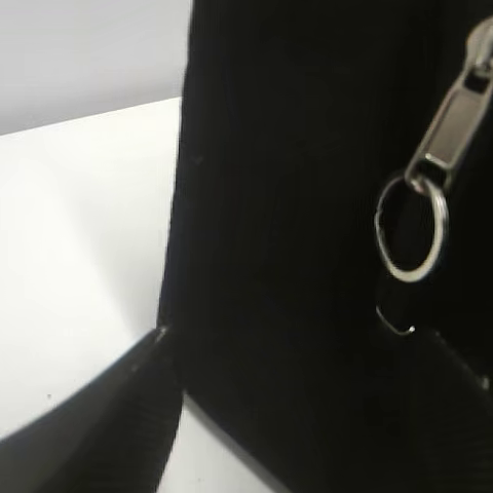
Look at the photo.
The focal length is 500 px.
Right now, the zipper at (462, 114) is 2.6in from the gripper tips.
